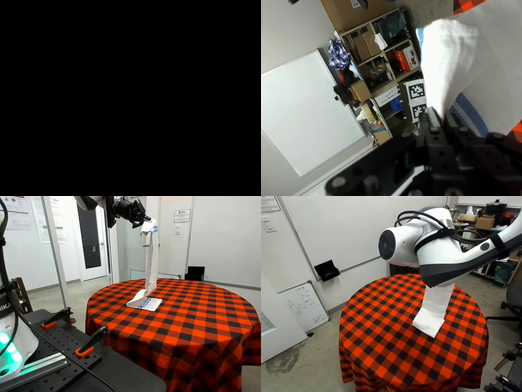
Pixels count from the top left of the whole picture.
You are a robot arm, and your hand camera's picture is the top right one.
- The dark bag at [390, 26]: less than 1.5 meters from camera? Answer yes or no.
- No
- distance from camera to the spot at pixel [497, 105]?
- Approximately 0.18 meters
- Quick one: depth of the spot at pixel [390, 24]?
- Approximately 2.00 meters
- depth check: the orange box at [400, 60] beyond the spot at pixel [327, 57]? Answer yes or no.
- Yes
- Estimate the distance from the camera to the white box at [410, 59].
- Approximately 2.22 meters
- If I'm looking through this camera, how far away is the spot at pixel [381, 34]?
- Approximately 1.98 meters
- The spot at pixel [458, 33] and the spot at pixel [318, 158]: how much farther off is the second one?
- Approximately 2.01 meters
